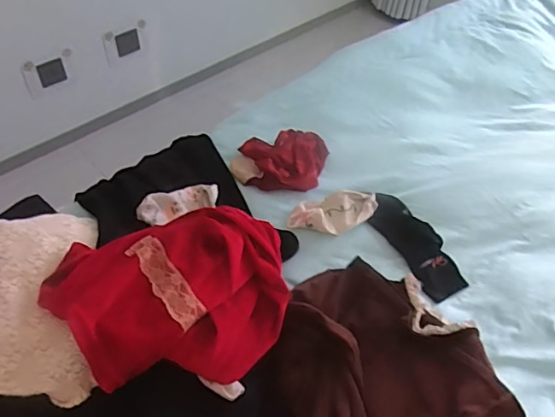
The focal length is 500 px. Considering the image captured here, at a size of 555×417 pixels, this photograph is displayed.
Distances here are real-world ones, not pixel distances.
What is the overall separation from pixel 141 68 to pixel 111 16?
0.24 m

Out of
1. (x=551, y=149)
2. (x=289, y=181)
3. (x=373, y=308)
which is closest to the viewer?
(x=373, y=308)

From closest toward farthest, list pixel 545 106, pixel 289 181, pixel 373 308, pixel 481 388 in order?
pixel 481 388 → pixel 373 308 → pixel 289 181 → pixel 545 106

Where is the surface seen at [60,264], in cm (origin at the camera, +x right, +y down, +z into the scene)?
(-30.8, 7.9, 71.5)

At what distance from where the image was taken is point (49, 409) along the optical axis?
2.170 ft

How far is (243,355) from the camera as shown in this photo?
0.66 meters

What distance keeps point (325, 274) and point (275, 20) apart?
1.69m

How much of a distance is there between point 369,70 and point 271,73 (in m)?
1.00

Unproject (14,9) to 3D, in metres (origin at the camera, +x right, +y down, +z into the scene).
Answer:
(-0.717, -0.542, 1.379)

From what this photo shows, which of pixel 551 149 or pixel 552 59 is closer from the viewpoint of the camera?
pixel 551 149

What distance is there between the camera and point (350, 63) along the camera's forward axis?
1.14 m

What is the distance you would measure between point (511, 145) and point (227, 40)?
1.42 meters

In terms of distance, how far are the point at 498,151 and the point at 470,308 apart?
0.35 m

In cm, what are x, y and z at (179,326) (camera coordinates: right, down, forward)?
(-12.8, 15.4, 65.8)

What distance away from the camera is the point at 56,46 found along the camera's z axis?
1.57m

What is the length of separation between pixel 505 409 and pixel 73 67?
1607 mm

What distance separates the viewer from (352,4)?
2.41 metres

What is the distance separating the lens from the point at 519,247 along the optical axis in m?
0.88

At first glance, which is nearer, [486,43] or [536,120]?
[536,120]

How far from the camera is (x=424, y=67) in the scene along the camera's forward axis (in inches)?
44.71

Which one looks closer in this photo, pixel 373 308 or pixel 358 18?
pixel 373 308

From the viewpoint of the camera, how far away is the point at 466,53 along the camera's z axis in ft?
3.85

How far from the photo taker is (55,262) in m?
0.73
